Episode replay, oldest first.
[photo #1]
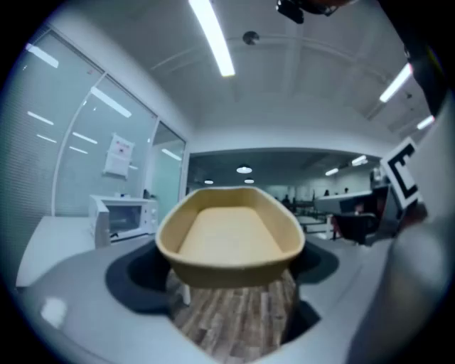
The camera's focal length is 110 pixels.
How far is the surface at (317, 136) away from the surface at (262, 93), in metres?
1.73
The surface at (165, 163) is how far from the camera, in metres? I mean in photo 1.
2.26
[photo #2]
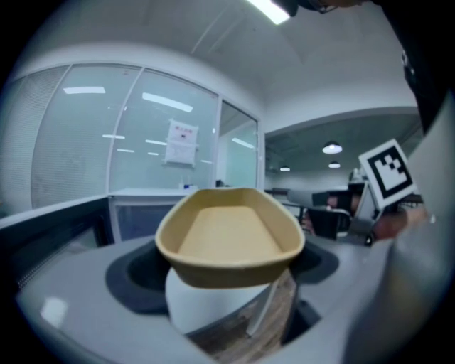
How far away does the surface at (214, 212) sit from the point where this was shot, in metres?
0.15
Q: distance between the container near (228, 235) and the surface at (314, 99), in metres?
2.19
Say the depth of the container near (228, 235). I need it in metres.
0.12
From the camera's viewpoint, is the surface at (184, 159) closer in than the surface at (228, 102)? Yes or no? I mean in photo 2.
yes
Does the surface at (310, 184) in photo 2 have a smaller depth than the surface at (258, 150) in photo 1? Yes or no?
no
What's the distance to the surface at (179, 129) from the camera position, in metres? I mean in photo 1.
2.06
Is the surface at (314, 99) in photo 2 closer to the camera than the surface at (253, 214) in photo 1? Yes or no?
no
